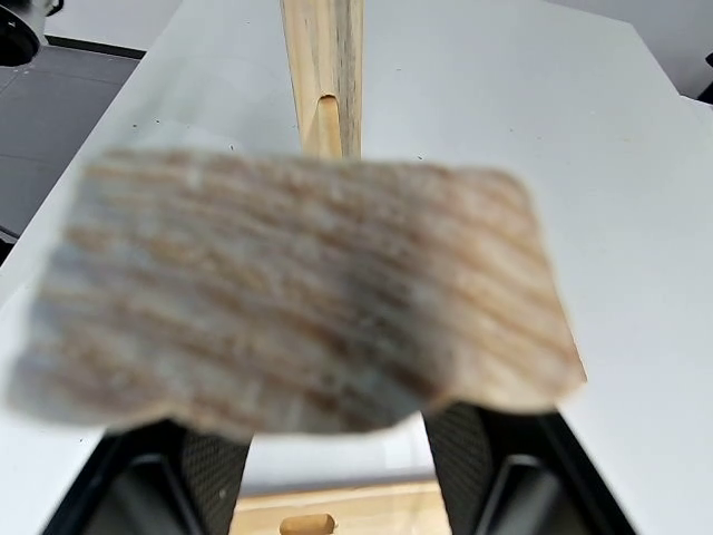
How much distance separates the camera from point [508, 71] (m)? 0.476 meters
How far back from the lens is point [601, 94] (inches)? 18.9 inches
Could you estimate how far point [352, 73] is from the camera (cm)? 14.2 centimeters
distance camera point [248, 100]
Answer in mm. 380 millimeters
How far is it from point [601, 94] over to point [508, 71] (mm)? 138 millimeters
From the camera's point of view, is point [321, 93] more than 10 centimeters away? yes
